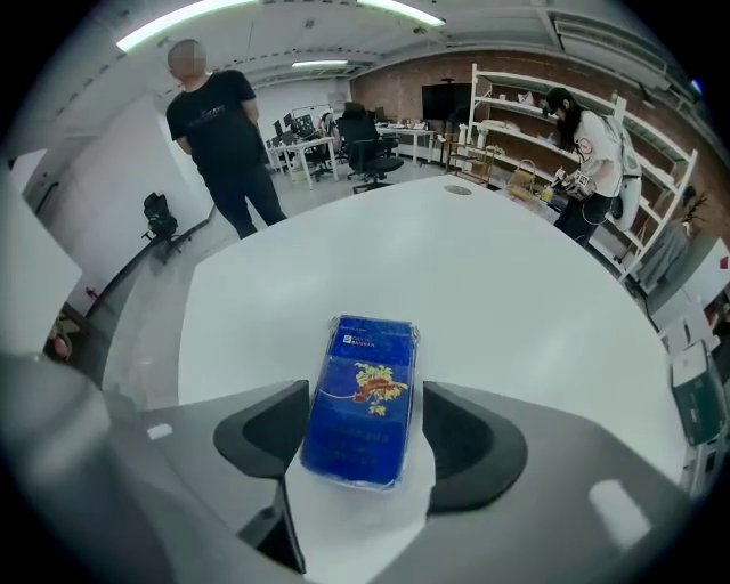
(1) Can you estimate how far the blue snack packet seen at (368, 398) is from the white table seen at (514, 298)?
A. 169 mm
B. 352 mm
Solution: A
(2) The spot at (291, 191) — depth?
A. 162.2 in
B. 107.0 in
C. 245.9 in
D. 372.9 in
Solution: B
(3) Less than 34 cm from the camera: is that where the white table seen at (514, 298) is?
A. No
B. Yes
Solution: B
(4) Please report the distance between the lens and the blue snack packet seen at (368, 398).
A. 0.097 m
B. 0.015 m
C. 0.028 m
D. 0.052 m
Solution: A
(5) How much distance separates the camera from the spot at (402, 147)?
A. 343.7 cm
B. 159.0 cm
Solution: A
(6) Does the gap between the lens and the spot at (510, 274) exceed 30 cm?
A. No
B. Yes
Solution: A
